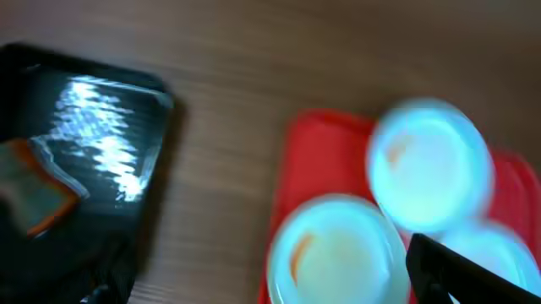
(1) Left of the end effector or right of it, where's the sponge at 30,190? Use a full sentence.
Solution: With the gripper as reference, the sponge at 30,190 sits to the left.
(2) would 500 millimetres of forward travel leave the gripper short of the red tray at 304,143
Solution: No
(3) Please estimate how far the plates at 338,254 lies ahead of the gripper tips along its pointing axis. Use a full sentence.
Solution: The fingertips would draw level with the plates at 338,254 after a forward move of 194 millimetres.
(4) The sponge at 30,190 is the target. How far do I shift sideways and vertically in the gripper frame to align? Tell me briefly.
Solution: You'd move 264 millimetres left and 95 millimetres down.
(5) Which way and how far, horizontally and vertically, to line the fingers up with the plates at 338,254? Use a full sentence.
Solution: For a straight-on approach to the plates at 338,254, shift the end effector 88 millimetres right and 206 millimetres down.
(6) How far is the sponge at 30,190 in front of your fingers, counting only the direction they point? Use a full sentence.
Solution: The forward distance from the fingertips along the gripper's axis to the sponge at 30,190 is 177 millimetres.
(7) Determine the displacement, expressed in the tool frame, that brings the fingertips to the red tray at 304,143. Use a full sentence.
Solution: It's 45 millimetres right, 82 millimetres down and 273 millimetres forward in the gripper's frame.
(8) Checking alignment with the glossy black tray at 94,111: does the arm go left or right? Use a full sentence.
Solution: Compared with the jaws, the glossy black tray at 94,111 is off to the left.
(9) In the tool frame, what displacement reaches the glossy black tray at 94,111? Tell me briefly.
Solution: Go 218 millimetres left, 29 millimetres down and 252 millimetres forward.
